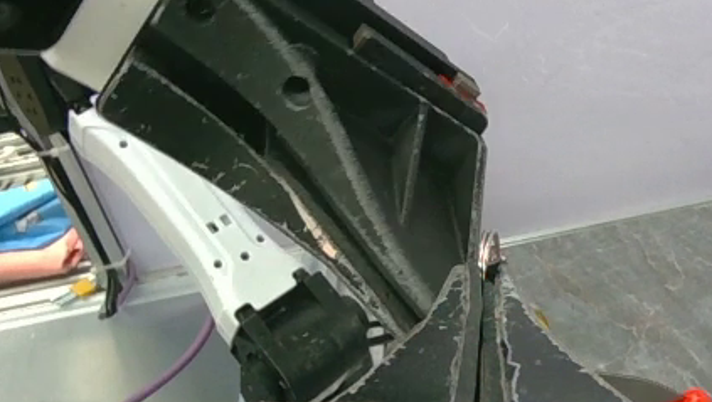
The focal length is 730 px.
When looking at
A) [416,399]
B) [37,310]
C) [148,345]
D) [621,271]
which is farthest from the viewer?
[37,310]

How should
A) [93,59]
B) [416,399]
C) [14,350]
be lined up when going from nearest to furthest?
[416,399] < [93,59] < [14,350]

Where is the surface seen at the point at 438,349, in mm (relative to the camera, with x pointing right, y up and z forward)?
(11, -20, 97)

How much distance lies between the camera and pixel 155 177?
528mm

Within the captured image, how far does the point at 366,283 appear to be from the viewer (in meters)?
0.20

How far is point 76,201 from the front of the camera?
0.82m

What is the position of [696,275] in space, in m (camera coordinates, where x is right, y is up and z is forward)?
(0.320, -0.070, 0.641)

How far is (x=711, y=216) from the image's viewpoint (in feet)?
2.33

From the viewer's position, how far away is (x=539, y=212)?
84.2cm

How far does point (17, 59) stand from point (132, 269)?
386 millimetres

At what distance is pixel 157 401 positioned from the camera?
69.0 cm

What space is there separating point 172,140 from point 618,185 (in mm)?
705

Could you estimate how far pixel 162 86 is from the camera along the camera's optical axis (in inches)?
8.19

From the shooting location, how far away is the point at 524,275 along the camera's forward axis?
0.71 m

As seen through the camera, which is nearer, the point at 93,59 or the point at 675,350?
the point at 93,59

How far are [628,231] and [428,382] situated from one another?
697mm

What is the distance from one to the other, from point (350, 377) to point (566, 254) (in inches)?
12.07

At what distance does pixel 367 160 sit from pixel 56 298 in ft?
2.52

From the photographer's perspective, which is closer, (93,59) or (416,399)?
(416,399)

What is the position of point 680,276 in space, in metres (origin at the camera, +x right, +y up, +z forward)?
(0.307, -0.072, 0.647)

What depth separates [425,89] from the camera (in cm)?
22.6

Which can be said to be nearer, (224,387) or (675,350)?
(675,350)

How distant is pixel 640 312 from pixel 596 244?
115 millimetres
